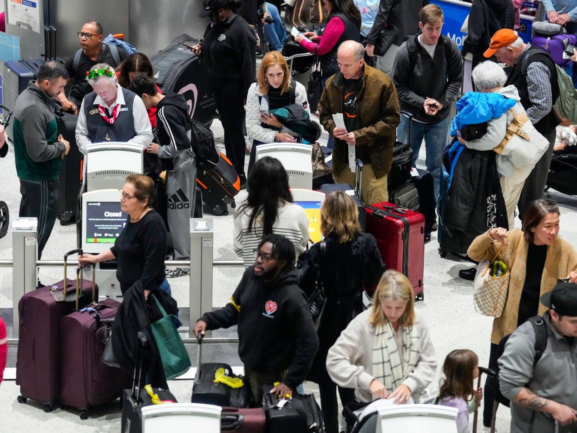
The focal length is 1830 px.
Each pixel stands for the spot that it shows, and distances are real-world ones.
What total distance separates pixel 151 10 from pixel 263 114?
349 inches

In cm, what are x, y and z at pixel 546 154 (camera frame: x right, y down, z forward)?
(236, -57, 1672)

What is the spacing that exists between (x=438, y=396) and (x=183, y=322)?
502 cm

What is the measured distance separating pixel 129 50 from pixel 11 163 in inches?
129

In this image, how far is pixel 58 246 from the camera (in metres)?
16.8

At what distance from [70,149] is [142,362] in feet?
25.2

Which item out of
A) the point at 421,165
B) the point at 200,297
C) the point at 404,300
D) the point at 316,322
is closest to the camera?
the point at 404,300

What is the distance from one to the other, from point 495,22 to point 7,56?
6.76 meters

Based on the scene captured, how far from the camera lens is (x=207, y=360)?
12.8 m

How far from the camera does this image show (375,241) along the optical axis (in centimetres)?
1042

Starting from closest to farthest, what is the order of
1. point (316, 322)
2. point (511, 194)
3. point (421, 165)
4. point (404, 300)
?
point (404, 300) → point (316, 322) → point (511, 194) → point (421, 165)

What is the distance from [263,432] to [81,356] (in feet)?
8.75

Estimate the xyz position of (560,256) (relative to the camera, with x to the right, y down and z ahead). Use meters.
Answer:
(1.53, 0.23, 10.27)

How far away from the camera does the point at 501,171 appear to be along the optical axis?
15.4 meters

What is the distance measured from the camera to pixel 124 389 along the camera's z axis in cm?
1094

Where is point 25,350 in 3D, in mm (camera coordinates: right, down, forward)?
(-1644, 837, 11437)

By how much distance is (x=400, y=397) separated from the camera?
8.72 m

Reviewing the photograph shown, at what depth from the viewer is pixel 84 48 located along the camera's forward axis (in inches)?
700

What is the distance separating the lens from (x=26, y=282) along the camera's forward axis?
41.2ft

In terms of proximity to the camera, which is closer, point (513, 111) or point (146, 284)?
point (146, 284)

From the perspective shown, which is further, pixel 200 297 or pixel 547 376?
pixel 200 297

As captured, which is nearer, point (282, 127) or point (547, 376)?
point (547, 376)

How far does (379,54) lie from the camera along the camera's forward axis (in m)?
21.4
